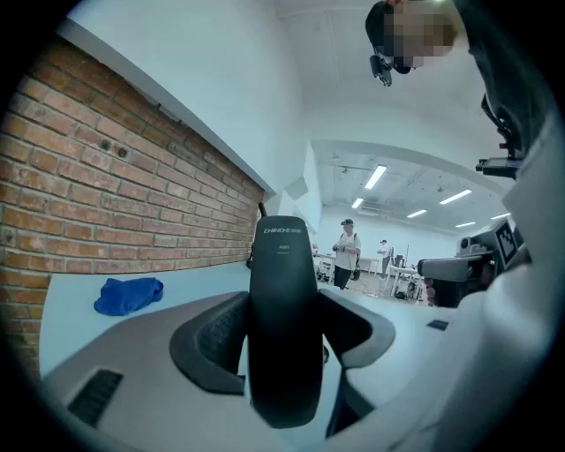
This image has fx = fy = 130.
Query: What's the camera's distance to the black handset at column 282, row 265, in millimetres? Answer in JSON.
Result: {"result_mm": 108}
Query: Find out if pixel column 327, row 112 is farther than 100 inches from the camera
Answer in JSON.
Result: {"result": false}
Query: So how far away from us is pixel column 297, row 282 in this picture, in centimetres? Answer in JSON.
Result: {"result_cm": 10.2}
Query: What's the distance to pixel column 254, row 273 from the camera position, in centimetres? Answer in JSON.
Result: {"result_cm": 10.6}
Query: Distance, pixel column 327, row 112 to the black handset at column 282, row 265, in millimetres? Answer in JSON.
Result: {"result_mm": 1937}
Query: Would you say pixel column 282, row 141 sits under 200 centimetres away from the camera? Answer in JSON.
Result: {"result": true}
